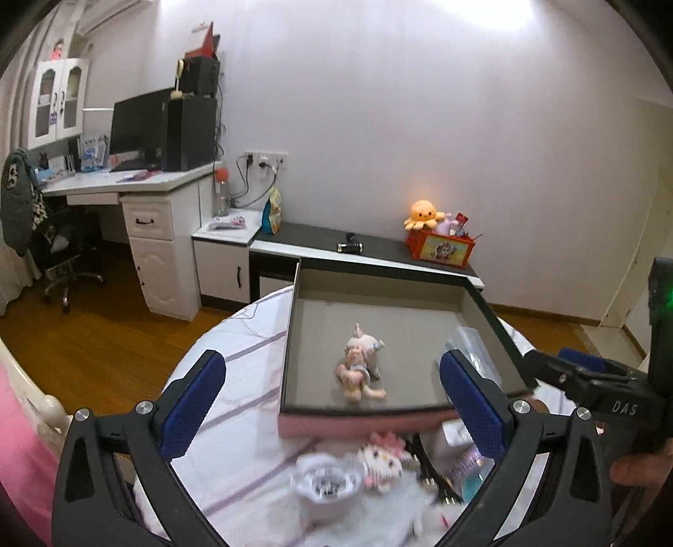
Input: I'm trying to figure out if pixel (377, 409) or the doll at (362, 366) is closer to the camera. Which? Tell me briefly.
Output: Closer: pixel (377, 409)
